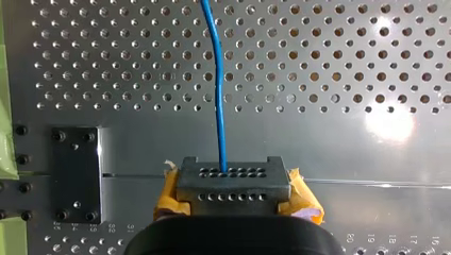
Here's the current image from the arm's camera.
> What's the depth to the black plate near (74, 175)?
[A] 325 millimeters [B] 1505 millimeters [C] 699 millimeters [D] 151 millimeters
[A]
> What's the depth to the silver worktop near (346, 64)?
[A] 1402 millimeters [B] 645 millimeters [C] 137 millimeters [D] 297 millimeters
[D]
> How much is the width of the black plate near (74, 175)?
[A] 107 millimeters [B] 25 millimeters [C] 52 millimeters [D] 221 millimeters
[C]
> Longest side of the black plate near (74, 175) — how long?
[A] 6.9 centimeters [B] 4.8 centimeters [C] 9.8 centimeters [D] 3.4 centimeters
[C]
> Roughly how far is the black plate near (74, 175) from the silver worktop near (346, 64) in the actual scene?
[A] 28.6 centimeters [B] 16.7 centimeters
[A]
